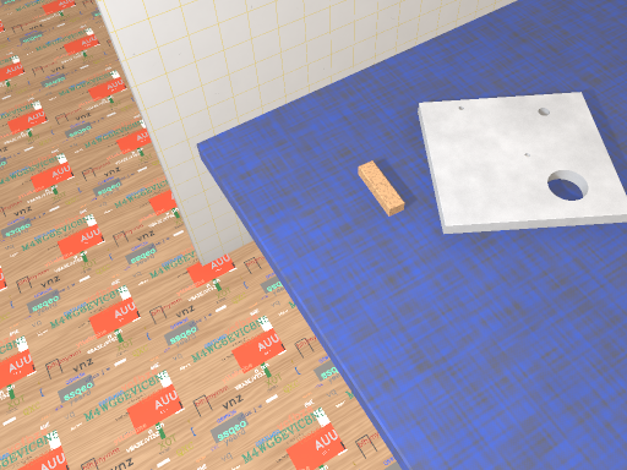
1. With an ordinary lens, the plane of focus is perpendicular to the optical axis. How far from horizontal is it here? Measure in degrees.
33
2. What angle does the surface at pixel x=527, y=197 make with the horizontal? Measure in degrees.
0
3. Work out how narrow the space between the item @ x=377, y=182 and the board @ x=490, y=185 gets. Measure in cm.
3.6
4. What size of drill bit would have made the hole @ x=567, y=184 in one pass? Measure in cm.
4.0
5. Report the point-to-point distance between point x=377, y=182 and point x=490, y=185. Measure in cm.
11.5
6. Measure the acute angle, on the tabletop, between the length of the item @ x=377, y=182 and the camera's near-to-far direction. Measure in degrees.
24
